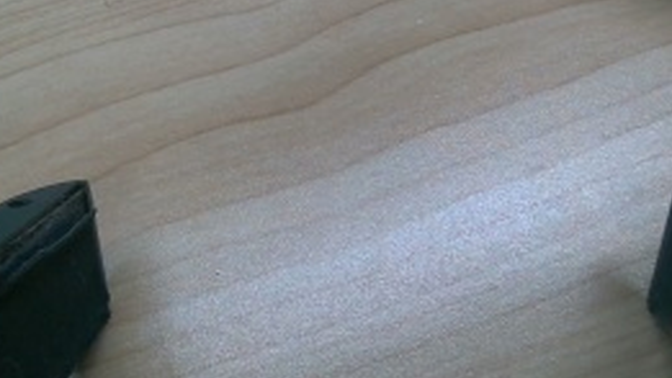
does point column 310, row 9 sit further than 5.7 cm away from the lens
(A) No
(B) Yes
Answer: (B)
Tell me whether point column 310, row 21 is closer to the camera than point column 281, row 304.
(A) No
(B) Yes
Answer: (A)
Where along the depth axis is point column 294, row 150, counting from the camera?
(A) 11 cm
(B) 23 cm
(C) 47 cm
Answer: (A)
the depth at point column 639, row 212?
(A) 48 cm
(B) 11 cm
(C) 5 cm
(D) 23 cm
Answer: (B)
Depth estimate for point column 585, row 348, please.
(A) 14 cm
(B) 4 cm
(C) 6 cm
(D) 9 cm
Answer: (D)
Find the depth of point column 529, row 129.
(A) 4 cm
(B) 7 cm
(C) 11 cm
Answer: (C)
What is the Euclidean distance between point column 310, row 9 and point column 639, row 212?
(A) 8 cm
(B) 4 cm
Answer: (A)
